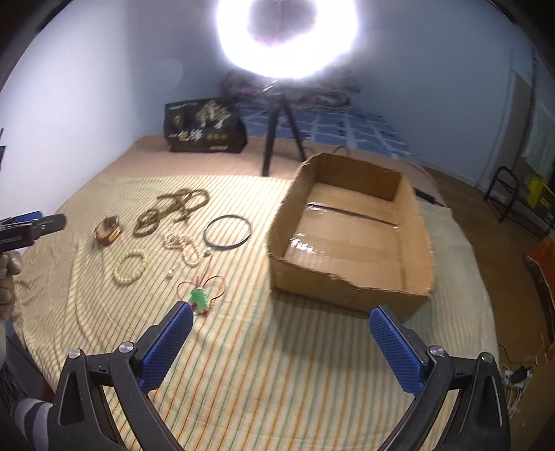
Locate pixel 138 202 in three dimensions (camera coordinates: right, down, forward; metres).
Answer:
(-0.281, -0.078, 0.351)

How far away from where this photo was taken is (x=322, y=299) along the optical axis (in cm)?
20.2

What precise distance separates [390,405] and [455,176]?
6.886 feet

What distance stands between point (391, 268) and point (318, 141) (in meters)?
0.53

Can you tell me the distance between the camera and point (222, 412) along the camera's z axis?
0.452ft

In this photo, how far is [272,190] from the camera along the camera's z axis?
374 millimetres

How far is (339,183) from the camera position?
37.9 cm

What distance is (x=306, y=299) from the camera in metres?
0.23

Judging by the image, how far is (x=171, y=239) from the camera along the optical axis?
279 millimetres

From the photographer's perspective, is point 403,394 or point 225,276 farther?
point 225,276

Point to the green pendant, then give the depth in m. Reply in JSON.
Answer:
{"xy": [198, 298], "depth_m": 0.217}

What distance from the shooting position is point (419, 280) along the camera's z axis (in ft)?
0.64

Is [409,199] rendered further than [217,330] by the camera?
Yes

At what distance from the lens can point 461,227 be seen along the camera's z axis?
899 millimetres

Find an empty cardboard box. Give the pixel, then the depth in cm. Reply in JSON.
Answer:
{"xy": [350, 236], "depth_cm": 29.0}

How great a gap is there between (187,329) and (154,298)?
15.8 centimetres

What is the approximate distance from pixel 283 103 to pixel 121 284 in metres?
0.43

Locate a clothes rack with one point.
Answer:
[517, 201]

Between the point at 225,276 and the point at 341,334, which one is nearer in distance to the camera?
the point at 341,334

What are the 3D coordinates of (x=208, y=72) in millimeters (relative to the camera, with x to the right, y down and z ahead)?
(-382, -908, 830)
